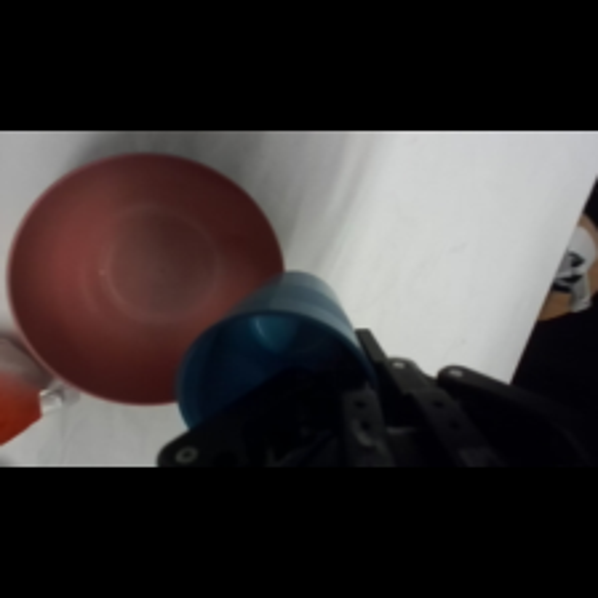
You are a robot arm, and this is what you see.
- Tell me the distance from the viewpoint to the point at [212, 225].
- 263 millimetres
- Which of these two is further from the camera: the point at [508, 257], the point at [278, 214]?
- the point at [508, 257]
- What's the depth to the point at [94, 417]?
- 280 millimetres
